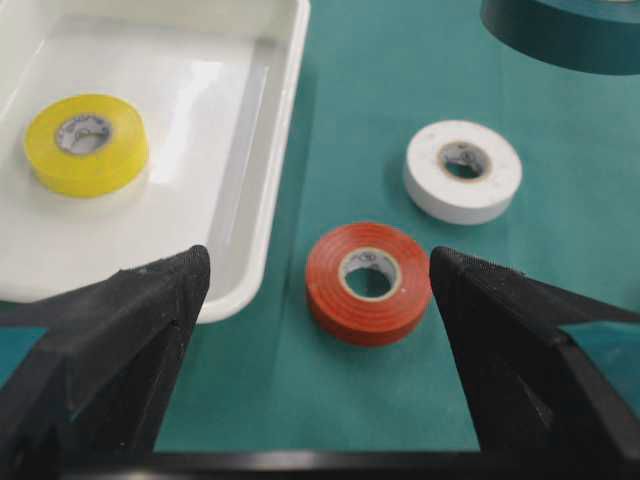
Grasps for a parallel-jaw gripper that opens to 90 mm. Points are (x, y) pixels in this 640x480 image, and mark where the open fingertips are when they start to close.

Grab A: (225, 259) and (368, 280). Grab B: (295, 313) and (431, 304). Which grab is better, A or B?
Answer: B

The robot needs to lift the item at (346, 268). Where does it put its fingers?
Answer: [[292, 267], [439, 309]]

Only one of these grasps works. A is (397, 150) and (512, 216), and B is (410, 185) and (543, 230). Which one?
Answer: A

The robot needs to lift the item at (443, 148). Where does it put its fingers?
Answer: [[396, 153], [522, 200]]

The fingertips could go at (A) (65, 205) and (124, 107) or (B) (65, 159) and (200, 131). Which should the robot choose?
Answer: A

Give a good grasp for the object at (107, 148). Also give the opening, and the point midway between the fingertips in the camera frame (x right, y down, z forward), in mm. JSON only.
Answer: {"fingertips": [[19, 170], [157, 135]], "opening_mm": 90, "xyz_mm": [-145, -56, 420]}

